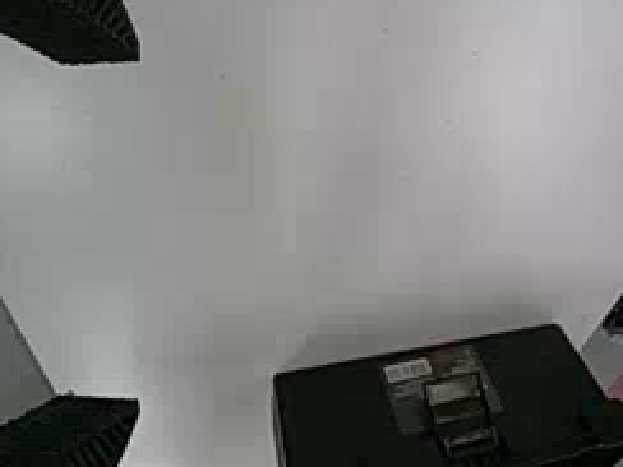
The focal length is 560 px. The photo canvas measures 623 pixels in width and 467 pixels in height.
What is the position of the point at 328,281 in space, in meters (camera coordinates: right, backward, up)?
(0.015, -0.471, -0.041)

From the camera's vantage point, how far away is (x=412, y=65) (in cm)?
33.1

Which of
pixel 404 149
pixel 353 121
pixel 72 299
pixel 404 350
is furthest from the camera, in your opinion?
pixel 404 350

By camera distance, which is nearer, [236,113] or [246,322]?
[236,113]

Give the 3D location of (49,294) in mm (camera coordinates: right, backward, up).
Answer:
(-189, -413, -44)

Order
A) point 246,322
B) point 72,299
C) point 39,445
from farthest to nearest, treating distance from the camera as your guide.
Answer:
point 246,322 > point 72,299 > point 39,445

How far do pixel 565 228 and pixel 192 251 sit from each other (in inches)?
12.86

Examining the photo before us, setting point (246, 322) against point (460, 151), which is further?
point (246, 322)

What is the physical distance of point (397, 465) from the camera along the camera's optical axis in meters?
0.49

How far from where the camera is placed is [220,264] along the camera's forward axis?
0.43 meters

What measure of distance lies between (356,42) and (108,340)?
31.6 centimetres

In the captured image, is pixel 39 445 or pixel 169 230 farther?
pixel 169 230

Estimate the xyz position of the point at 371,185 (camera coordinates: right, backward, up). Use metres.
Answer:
(0.044, -0.399, 0.035)

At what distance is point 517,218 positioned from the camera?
46.3cm

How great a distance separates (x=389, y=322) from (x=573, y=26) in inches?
12.26

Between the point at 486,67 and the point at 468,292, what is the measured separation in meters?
0.25

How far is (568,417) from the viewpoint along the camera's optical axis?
530mm

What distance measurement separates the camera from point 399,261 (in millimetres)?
471

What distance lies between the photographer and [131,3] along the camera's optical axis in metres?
0.27

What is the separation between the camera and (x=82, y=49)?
16.6cm

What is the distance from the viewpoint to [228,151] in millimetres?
350

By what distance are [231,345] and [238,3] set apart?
0.32 m

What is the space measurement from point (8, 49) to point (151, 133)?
8.2 centimetres
